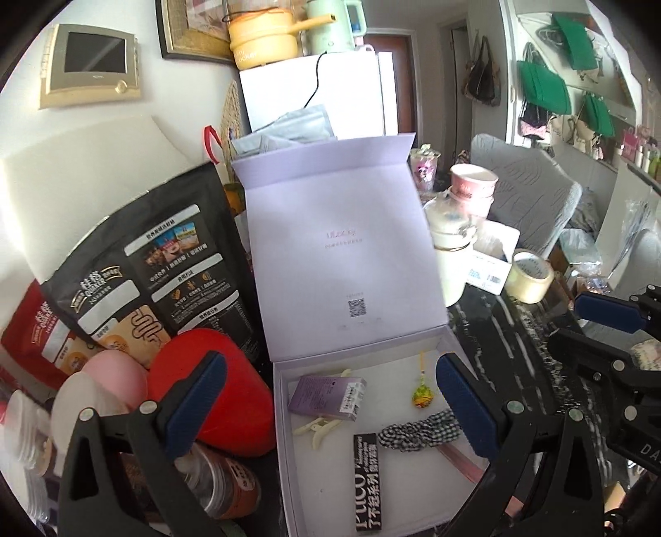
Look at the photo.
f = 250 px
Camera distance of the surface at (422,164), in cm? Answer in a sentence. From where the picture was taken, the surface at (422,164) is about 60.8 centimetres away.
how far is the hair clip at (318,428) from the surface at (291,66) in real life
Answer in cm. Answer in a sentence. As the crow flies, the surface at (291,66) to the hair clip at (318,428) is 90.9 centimetres.
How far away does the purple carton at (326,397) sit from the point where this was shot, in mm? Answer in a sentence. The purple carton at (326,397) has a depth from the camera of 261 millimetres.
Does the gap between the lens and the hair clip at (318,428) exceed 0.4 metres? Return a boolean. False
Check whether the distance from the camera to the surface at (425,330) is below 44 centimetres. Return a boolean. True
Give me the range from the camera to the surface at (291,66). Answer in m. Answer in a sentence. The surface at (291,66) sits 0.583 metres from the camera.
